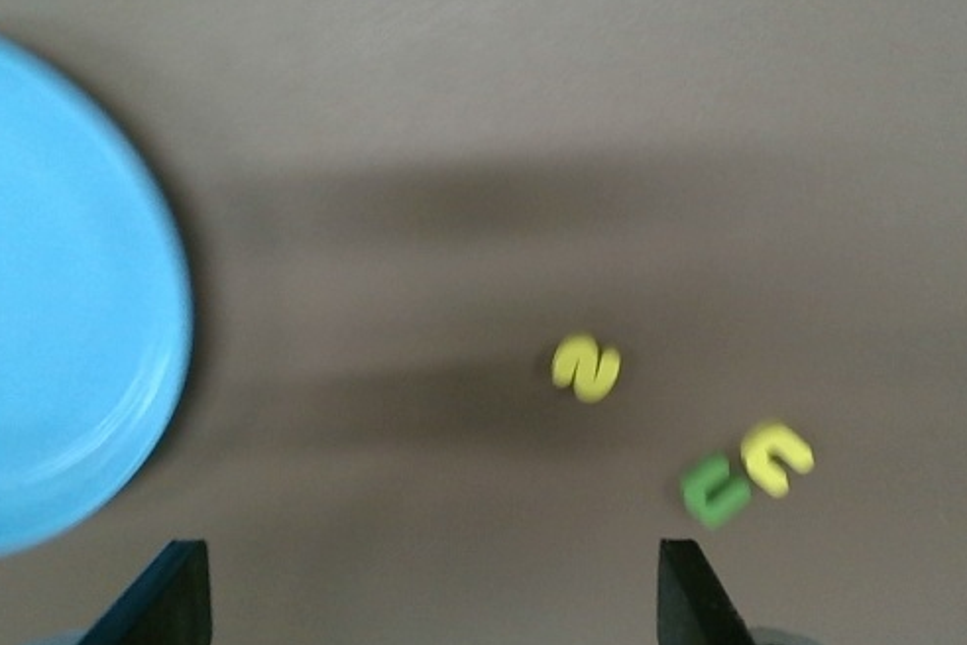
what correction lines the end effector up with the blue plate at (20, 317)? horizontal and vertical
[inches]

6.5 to the left / 1.3 up

In gripper-forward terms, how far away is the blue plate from the tips? [inches] Digits only.

4.8

